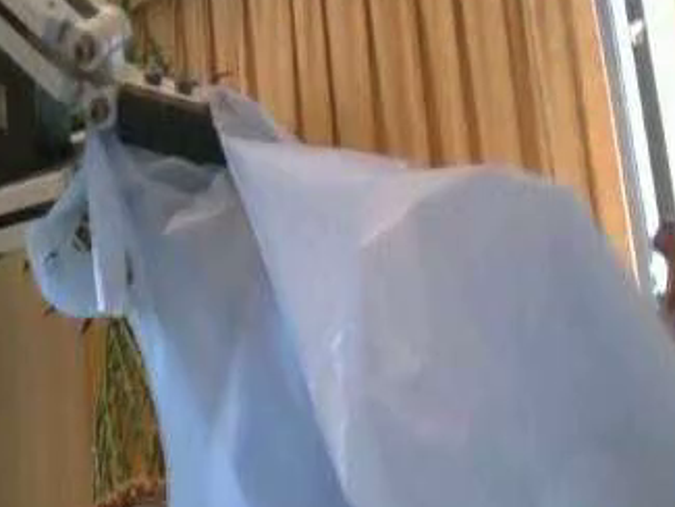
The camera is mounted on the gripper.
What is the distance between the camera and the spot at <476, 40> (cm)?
260.0 cm
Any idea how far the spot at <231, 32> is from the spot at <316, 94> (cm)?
49.8 cm
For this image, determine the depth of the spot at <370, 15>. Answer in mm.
2799 mm
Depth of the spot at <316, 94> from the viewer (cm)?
287.6 cm
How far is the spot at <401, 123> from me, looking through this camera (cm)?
270.3 cm
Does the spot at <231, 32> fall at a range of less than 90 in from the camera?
no
